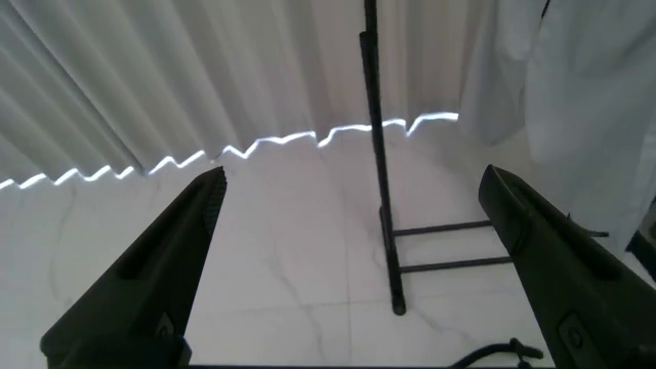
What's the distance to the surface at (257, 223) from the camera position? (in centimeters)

136.0 centimeters

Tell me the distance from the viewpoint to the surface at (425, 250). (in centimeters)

114.3 centimeters

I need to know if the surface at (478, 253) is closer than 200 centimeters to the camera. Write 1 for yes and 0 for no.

1

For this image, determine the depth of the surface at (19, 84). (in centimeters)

138.8 centimeters

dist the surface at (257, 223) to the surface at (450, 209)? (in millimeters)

755 millimeters

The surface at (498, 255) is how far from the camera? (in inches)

42.4 inches

